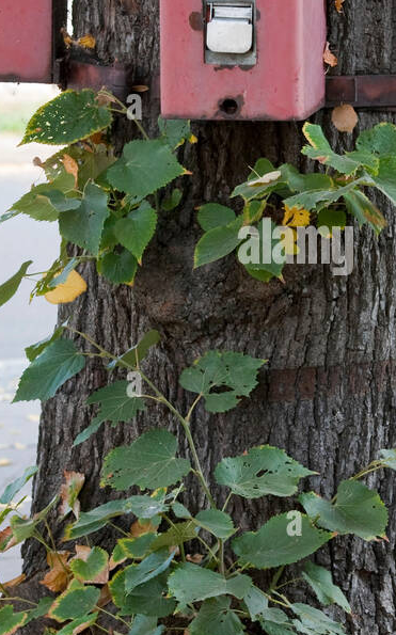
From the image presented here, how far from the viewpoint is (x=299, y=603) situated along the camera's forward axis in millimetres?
2614

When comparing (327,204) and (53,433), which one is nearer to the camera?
(327,204)

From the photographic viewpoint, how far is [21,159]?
41.3ft

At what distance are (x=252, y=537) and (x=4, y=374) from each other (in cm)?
476

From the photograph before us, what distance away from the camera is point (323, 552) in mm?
2759

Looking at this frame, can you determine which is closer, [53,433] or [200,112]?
[200,112]

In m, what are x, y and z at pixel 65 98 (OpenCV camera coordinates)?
(-0.21, -0.35, 2.60)

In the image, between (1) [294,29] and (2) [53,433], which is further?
(2) [53,433]

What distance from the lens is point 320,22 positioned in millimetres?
2559

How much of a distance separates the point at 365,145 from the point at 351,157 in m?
0.11

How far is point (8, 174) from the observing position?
1209cm

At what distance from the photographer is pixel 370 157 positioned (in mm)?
2377

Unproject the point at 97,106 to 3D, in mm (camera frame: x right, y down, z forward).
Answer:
(-162, -341, 2614)

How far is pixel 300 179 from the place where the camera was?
2401 millimetres

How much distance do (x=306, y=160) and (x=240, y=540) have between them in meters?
0.63

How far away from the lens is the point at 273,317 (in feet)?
8.87

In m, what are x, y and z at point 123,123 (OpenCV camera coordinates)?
(-0.13, -0.33, 2.75)

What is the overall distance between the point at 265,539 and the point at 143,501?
0.65 ft

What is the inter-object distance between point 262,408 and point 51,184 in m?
0.52

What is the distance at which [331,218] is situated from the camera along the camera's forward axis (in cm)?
253

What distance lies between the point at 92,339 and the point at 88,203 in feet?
1.03
